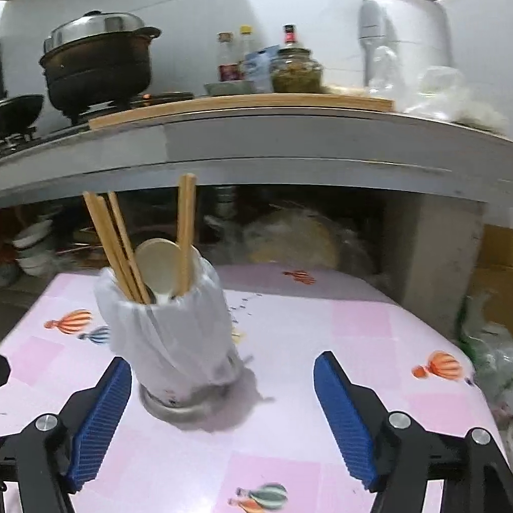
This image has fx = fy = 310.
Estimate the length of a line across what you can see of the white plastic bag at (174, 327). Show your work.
Actual span ≈ 12.1 cm
Endpoints: (110, 346), (229, 312)
Span in pixels = √((229 - 110)² + (346 - 312)²) = 124 px
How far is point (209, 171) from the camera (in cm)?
43.1
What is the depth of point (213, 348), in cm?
28.5
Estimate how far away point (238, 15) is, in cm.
67.2
